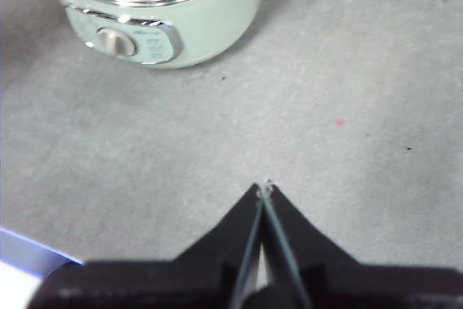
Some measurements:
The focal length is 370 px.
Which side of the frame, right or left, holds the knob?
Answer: Left
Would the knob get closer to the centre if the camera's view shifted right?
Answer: No
